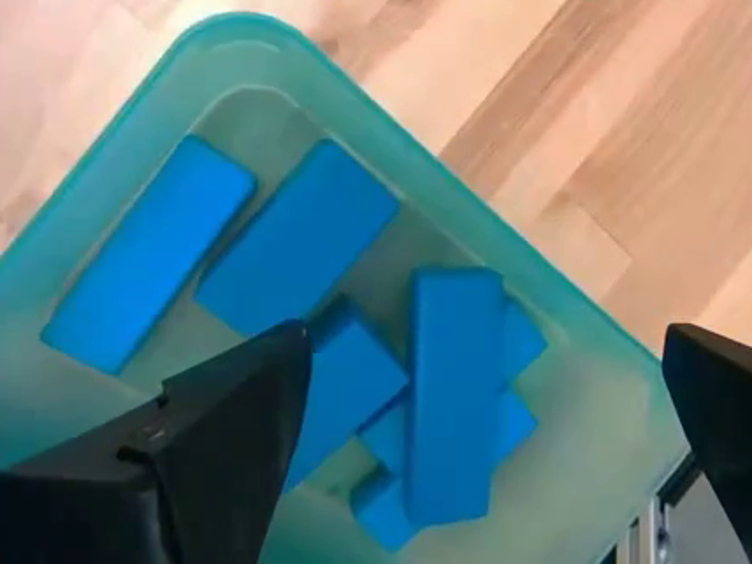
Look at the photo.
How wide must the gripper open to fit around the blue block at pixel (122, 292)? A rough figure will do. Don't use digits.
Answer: twenty-four millimetres
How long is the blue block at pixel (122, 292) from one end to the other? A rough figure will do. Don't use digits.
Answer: seventy-four millimetres
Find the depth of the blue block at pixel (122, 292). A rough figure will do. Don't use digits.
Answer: one hundred sixty-seven millimetres
